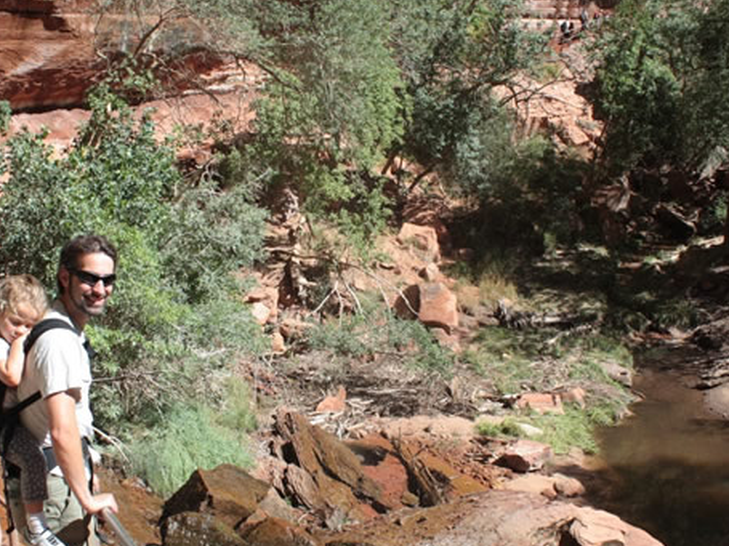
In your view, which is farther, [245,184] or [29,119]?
[29,119]

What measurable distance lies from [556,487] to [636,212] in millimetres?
13080

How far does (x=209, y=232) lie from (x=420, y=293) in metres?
7.00

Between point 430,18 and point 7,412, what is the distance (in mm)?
16776

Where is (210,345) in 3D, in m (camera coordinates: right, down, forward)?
(-1.72, 0.81, 10.12)

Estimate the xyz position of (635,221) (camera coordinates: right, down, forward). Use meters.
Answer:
(6.58, -1.24, 22.64)

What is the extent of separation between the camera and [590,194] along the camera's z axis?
2201cm

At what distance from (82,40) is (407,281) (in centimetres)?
804

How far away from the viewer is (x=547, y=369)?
50.6ft

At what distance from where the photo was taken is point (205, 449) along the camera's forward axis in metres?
9.26

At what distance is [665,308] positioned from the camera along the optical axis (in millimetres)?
18545

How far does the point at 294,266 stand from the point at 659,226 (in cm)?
1070

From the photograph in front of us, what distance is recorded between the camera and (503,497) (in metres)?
8.70

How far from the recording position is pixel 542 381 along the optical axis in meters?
14.9

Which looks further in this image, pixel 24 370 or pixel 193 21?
pixel 193 21

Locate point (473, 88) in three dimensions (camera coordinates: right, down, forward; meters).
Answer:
(2.23, -3.78, 19.05)

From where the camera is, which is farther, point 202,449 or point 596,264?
point 596,264

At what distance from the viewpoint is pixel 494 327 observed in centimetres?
1758

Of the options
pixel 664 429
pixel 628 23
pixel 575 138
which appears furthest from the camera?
pixel 575 138

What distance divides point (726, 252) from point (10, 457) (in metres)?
18.7

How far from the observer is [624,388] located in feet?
50.0

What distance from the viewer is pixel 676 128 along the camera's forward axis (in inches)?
816

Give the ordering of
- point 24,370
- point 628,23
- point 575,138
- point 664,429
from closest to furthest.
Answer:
1. point 24,370
2. point 664,429
3. point 628,23
4. point 575,138
